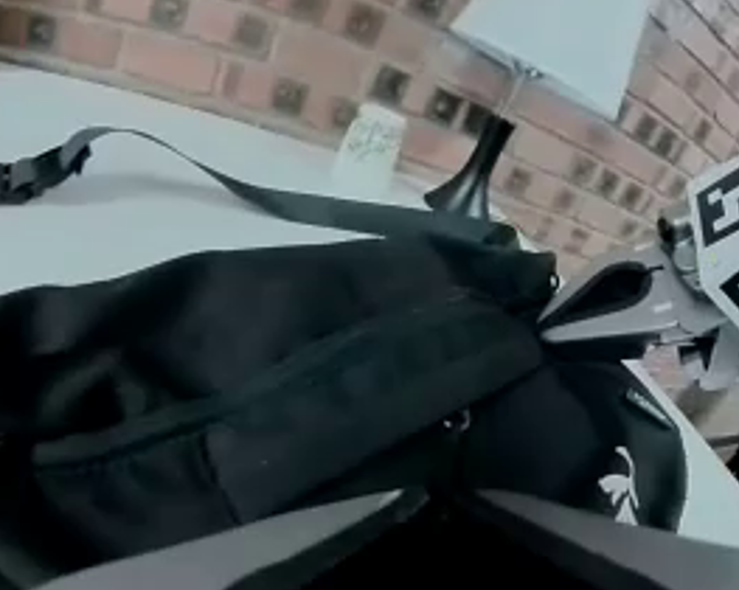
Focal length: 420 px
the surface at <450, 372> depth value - 16 cm
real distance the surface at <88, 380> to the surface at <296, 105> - 49 cm
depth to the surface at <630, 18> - 35 cm
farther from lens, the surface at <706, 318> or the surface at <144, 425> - The surface at <706, 318>
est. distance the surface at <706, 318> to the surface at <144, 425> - 27 cm
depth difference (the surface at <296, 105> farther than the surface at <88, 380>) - 40 cm
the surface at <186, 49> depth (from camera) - 46 cm
